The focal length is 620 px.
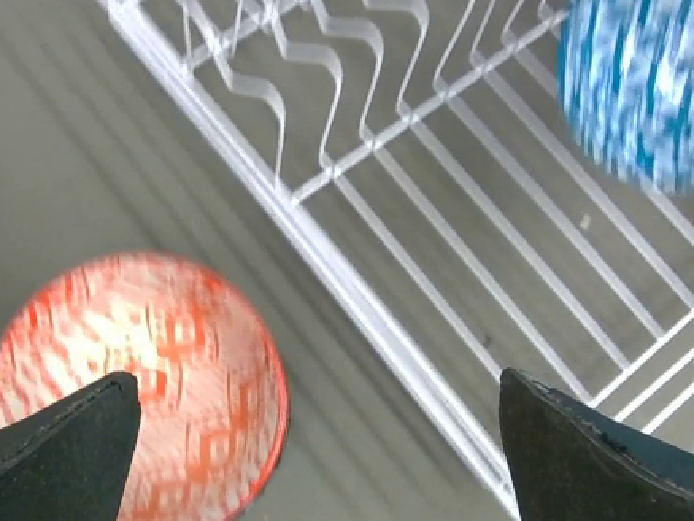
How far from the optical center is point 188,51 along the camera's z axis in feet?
1.31

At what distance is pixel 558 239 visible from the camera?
0.39m

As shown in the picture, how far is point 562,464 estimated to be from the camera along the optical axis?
0.358ft

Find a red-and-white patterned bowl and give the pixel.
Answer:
(200,409)

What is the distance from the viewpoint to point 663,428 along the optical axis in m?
0.36

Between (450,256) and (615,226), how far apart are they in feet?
0.35

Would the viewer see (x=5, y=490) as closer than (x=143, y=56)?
Yes

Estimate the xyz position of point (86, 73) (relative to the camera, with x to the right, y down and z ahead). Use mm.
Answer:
(-167, -119, 395)

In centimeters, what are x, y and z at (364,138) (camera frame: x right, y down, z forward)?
(1.0, -7.5, 39.6)

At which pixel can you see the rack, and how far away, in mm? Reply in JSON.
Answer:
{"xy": [335, 227], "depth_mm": 377}

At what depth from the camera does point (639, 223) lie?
39.7 centimetres

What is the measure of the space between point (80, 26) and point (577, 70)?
0.31 metres

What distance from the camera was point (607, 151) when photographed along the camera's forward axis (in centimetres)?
27.3

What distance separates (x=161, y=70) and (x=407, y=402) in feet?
0.84

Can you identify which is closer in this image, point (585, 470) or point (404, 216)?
point (585, 470)

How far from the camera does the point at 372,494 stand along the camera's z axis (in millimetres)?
331

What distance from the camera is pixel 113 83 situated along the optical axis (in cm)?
39.4

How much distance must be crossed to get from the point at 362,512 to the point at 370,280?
0.13 metres

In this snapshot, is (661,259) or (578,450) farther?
(661,259)
